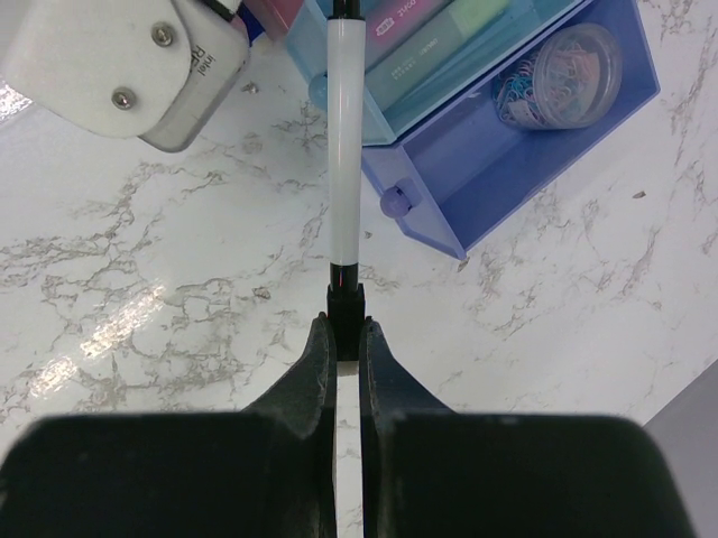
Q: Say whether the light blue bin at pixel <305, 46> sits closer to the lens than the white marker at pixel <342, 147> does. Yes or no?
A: no
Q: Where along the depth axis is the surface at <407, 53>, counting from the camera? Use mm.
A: 267 millimeters
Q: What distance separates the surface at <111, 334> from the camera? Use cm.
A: 26.9 centimeters
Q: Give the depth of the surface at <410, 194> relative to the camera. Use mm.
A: 241 millimeters
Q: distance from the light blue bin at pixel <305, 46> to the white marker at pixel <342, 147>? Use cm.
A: 13.9 centimeters
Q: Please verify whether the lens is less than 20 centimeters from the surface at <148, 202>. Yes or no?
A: no
